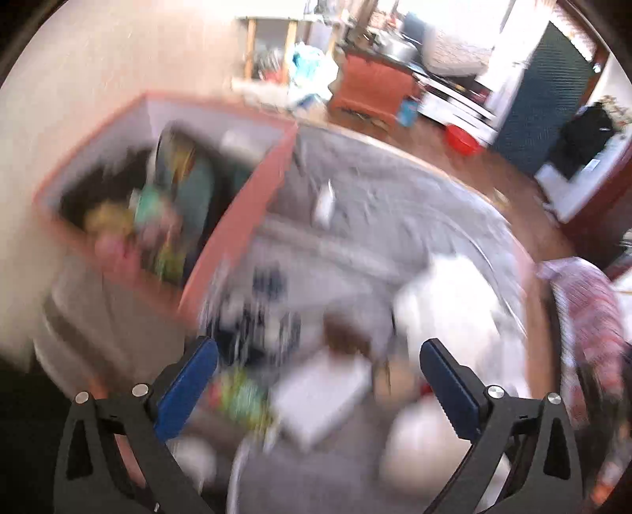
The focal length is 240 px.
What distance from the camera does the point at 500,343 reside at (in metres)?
0.303

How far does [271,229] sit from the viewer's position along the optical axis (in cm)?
33.5

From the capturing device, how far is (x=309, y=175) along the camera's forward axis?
0.391 metres

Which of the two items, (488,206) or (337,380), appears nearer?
(337,380)

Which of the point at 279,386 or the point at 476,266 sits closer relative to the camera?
the point at 279,386

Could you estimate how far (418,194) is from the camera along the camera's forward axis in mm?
423

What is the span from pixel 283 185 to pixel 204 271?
0.722ft

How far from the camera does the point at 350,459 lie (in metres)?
0.217

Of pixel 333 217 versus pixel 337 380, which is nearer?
pixel 337 380

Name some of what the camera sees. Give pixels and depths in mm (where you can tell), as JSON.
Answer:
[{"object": "box", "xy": [233, 237]}, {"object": "green packet", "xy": [241, 397], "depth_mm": 234}]

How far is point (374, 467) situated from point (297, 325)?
0.668 feet

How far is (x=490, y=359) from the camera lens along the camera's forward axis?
292 millimetres

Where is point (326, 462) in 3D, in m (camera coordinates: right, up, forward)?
(0.012, -0.214, 0.211)

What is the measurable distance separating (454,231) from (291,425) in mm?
413

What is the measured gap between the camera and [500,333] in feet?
1.022

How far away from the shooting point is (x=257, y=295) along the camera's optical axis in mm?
291

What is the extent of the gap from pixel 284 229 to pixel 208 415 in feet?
0.854

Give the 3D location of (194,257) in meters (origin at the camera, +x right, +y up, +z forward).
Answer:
(-0.148, 0.017, 0.274)
